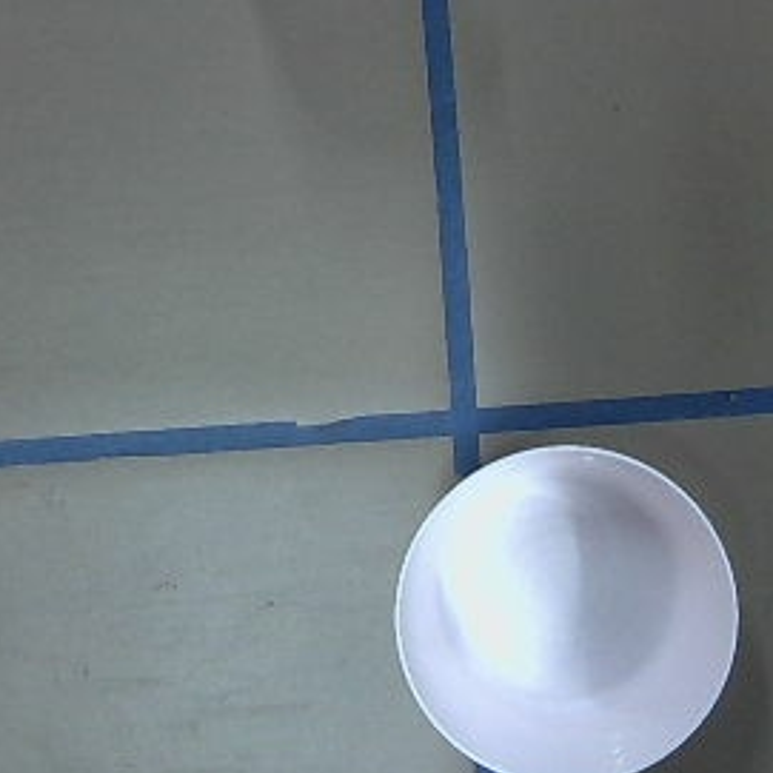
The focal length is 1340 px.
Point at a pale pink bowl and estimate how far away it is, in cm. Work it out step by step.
Pixel: (569, 617)
Endpoints: (395, 617), (740, 617)
Apparent size = 740 - 395 = 345 px
True size ≈ 12.0 cm
Distance = focal length * true size / apparent size = 1340 * 12.0 / 345 = 46.6 cm
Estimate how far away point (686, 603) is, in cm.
48.3
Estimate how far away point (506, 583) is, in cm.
49.4
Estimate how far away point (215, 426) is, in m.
0.499
